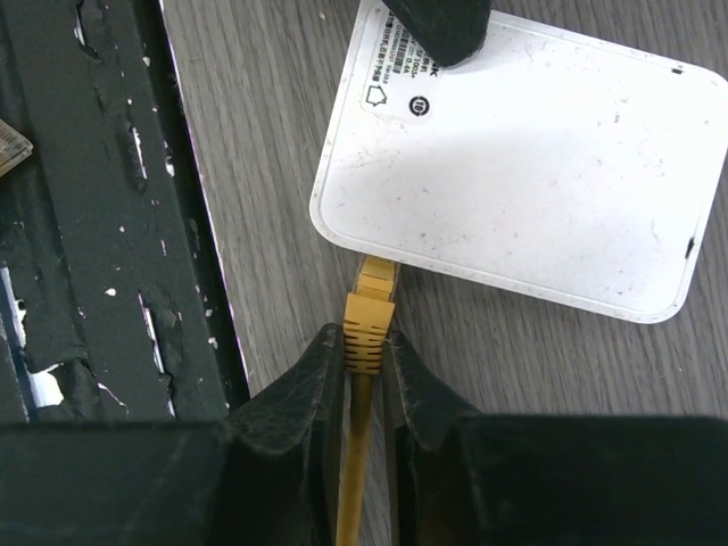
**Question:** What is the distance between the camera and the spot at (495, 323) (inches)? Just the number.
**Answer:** 5.9

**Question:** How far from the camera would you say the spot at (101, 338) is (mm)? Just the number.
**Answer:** 151

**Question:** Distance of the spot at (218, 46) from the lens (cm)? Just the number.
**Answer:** 14.8

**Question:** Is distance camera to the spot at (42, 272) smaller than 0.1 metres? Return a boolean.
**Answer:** False

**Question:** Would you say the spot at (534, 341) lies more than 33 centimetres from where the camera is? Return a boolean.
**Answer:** False

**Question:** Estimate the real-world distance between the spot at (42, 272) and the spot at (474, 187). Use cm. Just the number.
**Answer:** 13.0

